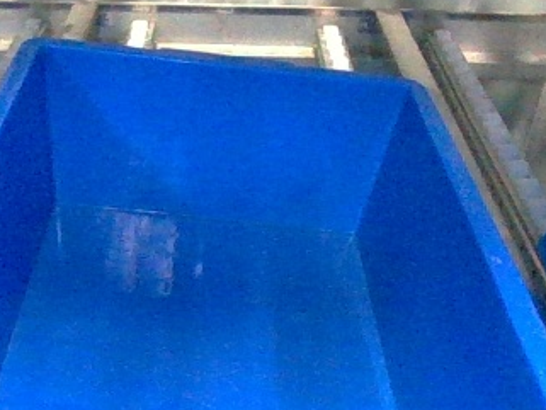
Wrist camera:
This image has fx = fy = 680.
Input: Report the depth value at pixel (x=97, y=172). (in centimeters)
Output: 66.0 cm
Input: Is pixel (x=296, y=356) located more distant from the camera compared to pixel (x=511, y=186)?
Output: No
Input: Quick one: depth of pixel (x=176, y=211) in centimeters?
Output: 68.4 cm
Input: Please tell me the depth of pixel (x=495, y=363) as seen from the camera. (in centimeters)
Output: 39.4 cm
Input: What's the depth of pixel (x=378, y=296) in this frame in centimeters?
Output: 61.0 cm
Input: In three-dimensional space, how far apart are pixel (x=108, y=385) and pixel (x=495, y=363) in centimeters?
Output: 26.8 cm
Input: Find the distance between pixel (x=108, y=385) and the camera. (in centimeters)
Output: 48.7 cm
